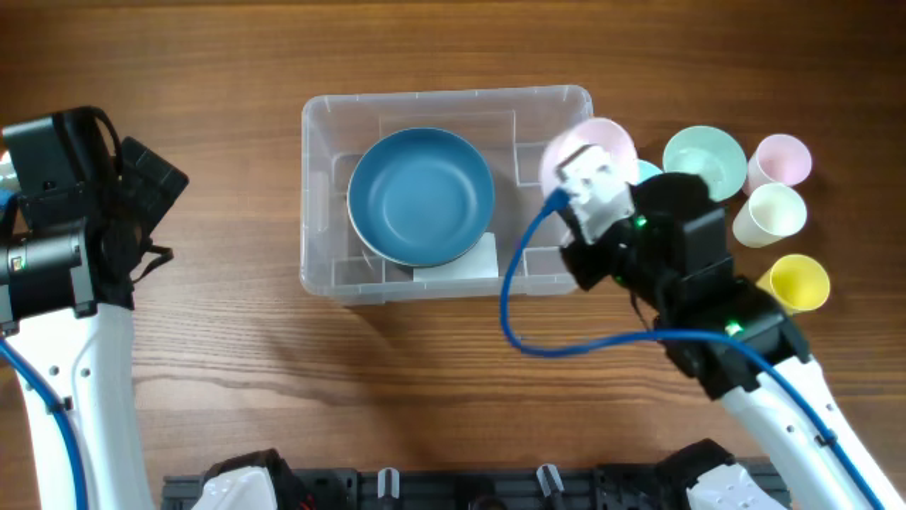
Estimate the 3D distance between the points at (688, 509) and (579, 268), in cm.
29.2
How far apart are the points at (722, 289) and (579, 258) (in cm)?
13.7
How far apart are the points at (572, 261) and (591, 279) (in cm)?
3.9
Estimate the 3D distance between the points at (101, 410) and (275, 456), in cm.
34.9
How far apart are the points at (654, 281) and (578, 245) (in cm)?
8.5
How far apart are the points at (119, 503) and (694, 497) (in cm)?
53.3
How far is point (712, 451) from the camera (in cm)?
70.2
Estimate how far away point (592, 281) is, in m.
0.646
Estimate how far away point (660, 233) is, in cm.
50.7
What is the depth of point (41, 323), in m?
0.403
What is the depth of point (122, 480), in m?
0.397
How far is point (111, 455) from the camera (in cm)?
39.4
